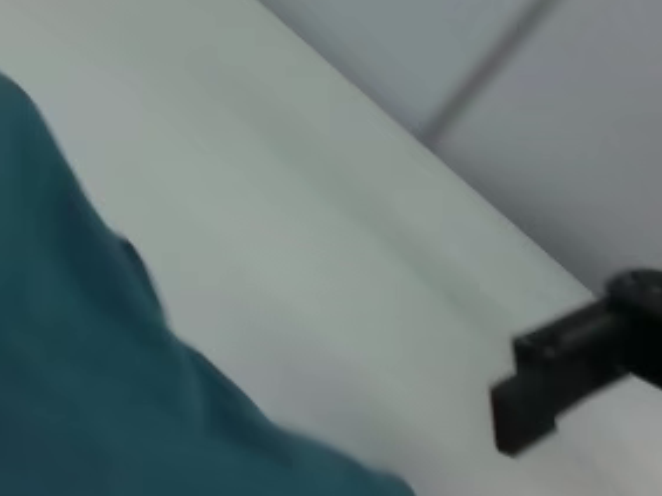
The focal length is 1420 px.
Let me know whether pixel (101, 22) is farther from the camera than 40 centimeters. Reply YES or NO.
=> YES
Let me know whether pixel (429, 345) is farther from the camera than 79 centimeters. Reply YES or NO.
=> NO
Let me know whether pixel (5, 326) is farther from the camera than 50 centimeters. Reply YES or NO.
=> NO
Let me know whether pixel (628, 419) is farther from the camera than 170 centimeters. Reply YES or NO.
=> NO
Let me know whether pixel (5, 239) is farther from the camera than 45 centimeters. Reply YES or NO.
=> NO
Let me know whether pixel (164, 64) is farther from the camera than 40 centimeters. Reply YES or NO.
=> YES
